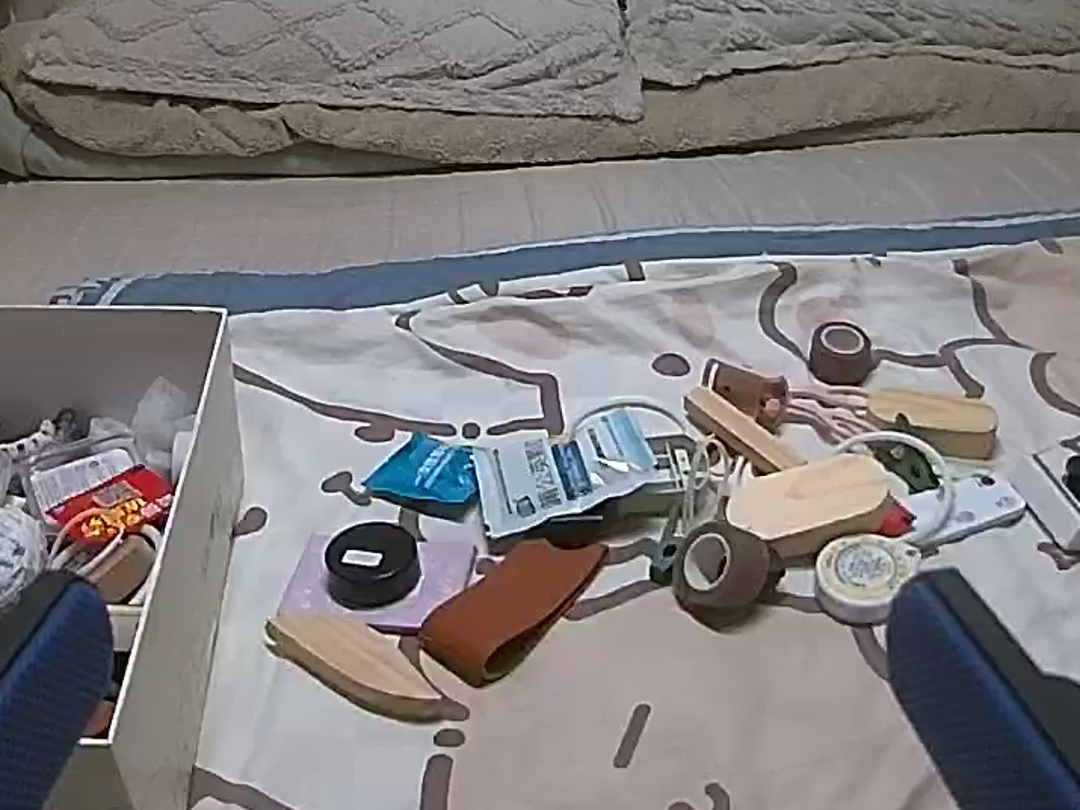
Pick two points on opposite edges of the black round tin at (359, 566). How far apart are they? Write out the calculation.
Real size ≈ 4.8 cm
Endpoints: (326, 569), (420, 563)
Size in the image = sqrt((420 - 326)^2 + (569 - 563)^2) = 94 px
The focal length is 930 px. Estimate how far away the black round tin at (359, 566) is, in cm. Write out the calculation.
Depth = focal length * real size / size in the image = 930 * 4.8 / 94 = 47.5 cm
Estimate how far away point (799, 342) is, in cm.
60.1
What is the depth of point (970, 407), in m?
0.531
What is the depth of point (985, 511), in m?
0.469
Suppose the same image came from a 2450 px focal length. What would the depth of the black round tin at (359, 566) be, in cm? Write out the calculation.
Depth = focal length * real size / size in the image = 2450 * 4.8 / 94 = 125.1 cm
